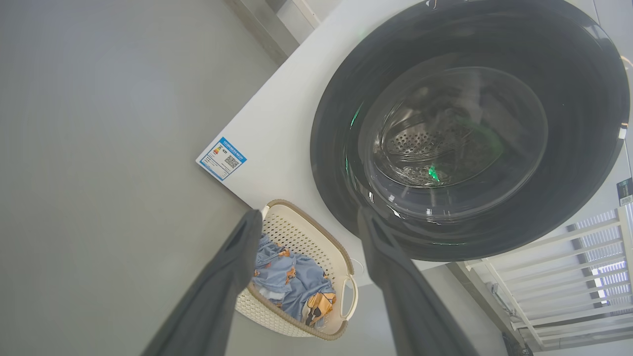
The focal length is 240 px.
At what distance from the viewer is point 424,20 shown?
295mm

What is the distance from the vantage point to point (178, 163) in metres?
0.523

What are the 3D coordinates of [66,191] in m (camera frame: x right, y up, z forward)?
(-0.375, -0.028, 0.354)

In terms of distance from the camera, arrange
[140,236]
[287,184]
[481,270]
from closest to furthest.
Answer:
[140,236]
[287,184]
[481,270]

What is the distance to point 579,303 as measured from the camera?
56.08 inches

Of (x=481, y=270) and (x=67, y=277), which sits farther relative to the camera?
(x=481, y=270)

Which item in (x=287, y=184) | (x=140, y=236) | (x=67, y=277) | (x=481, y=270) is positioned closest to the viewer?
(x=67, y=277)

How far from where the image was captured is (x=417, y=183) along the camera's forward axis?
50.4 cm

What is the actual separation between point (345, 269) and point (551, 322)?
196.8 centimetres

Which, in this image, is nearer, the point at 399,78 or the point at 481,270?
the point at 399,78

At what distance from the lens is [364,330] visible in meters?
0.715

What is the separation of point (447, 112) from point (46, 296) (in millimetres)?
634

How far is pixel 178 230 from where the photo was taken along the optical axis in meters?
0.457

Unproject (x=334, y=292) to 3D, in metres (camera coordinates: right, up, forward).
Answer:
(0.039, -0.248, 0.506)

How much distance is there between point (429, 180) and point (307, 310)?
0.361m

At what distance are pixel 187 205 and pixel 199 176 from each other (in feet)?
0.254

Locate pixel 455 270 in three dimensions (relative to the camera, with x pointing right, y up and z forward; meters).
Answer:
(0.828, -0.584, 1.441)

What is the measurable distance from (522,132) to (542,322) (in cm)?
202.5

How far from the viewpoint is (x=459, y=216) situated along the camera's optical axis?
484 mm

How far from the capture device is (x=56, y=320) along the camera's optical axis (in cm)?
28.5

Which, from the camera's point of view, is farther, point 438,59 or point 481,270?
point 481,270

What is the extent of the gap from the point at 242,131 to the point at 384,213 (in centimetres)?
31.8

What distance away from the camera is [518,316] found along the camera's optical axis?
1621 mm
